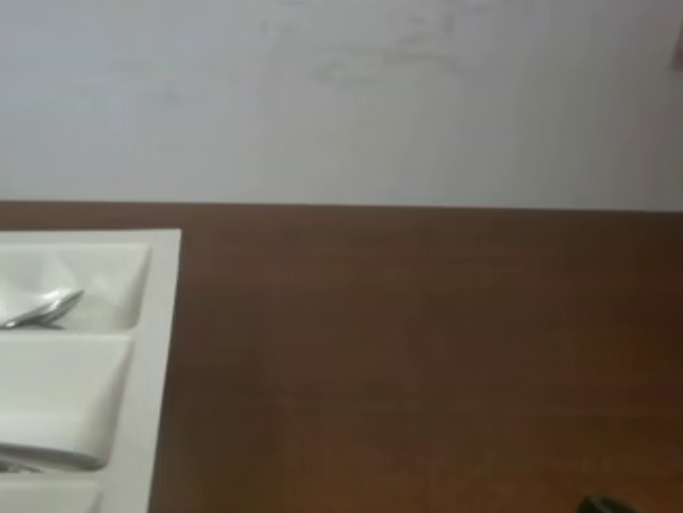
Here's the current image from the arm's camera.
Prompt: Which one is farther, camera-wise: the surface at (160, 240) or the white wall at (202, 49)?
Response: The white wall at (202, 49)

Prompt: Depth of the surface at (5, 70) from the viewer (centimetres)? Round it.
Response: Approximately 55 cm

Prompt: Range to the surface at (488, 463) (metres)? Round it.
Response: Approximately 0.36 m

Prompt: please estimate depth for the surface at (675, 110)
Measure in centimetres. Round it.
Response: Approximately 66 cm

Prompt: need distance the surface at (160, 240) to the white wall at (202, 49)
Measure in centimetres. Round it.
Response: Approximately 22 cm

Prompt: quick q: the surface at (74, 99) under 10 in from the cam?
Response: No

